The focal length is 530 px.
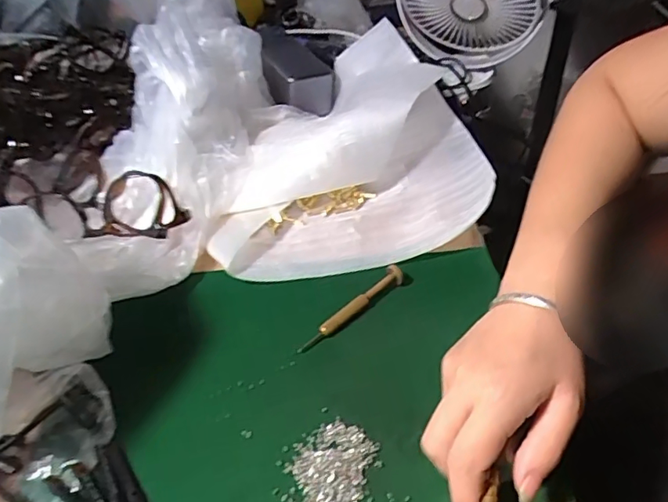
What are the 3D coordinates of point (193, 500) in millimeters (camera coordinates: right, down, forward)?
(-79, 139, 306)

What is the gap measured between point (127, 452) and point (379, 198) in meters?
0.276

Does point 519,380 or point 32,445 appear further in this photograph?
point 32,445

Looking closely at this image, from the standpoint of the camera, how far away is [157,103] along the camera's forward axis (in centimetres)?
46.1

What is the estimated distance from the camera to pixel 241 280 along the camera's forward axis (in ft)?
1.347

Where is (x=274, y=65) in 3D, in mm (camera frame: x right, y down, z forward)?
(-66, -207, 603)

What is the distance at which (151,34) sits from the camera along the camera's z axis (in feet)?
1.538

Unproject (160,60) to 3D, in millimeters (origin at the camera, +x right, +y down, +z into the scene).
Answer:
(-146, -161, 462)

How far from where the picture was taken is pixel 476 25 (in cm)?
59.0

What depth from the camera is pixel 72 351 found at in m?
0.339

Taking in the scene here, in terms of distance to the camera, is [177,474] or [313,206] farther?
[313,206]

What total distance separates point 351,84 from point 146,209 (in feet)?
0.766

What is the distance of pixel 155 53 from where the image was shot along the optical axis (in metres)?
0.462

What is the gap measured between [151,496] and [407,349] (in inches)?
6.96

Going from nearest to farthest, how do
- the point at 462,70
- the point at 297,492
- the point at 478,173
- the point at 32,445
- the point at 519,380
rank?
the point at 519,380
the point at 297,492
the point at 32,445
the point at 478,173
the point at 462,70

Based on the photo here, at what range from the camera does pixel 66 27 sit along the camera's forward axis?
0.593 meters

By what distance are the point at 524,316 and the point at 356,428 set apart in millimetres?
121

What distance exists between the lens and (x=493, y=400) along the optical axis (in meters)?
0.256

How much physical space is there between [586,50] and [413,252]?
88.9 centimetres

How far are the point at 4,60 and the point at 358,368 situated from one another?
19.10 inches

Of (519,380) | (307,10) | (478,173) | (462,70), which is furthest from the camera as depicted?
(307,10)

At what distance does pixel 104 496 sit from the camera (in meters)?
0.309

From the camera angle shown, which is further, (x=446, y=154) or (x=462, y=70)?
(x=462, y=70)
